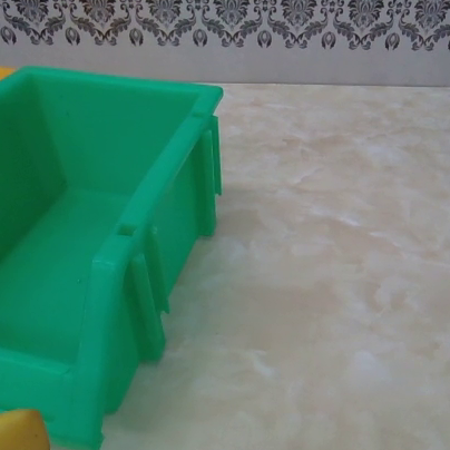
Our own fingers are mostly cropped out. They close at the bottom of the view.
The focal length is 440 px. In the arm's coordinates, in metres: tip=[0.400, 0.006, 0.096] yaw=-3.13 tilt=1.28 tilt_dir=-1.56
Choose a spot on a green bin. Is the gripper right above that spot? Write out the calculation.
Green bin: pixel (60, 192)
Spot straight below the gripper: below the picture
Error right in the picture ≈ -0.133 m
Error up in the picture ≈ 0.199 m
Picture right, in the arm's axes = (cos(yaw), sin(yaw)) = (cos(-3.13), sin(-3.13)) = (-1.000, -0.012)
Picture up, in the arm's axes = (-sin(yaw), cos(yaw)) = (0.012, -1.000)
Move = error right · picture right + error up · picture up = -0.133 · (-1.000, -0.012) + 0.199 · (0.012, -1.000) = (0.135, -0.197) m
New position = tip + move = (0.400, 0.006) + (0.135, -0.197) = (0.535, -0.191) m
Length of the move = √(0.135² + (-0.197)²) = 0.239 m
Lined up (within 0.02 m)? 0.239 ≥ 0.02, so no
